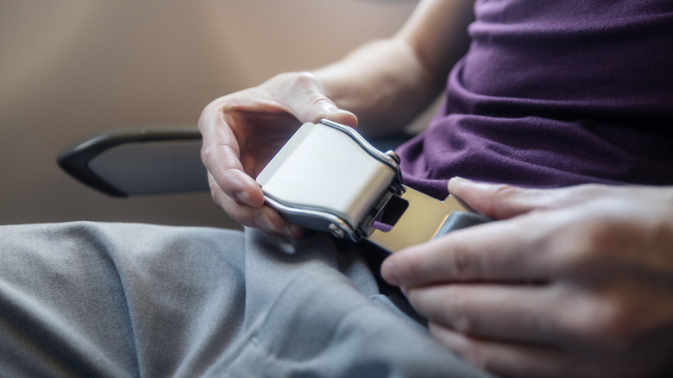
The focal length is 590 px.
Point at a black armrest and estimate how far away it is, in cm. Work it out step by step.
Pixel: (150, 160)
Edge pixels: (59, 163), (409, 137)
Apparent size = √((409 - 59)² + (163 - 137)²) = 351 px
Actual size ≈ 21.4 cm
Distance from the camera = focal length × actual size / apparent size = 590 × 21.4 / 351 = 36.0 cm
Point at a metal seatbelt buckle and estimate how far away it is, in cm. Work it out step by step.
Pixel: (354, 190)
Edge pixels: (271, 160), (487, 221)
Apparent size = √((487 - 271)² + (221 - 160)²) = 224 px
Actual size ≈ 9.4 cm
Distance from the camera = focal length × actual size / apparent size = 590 × 9.4 / 224 = 24.8 cm
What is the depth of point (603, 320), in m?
0.178
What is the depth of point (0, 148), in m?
0.469
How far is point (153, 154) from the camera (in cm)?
35.7
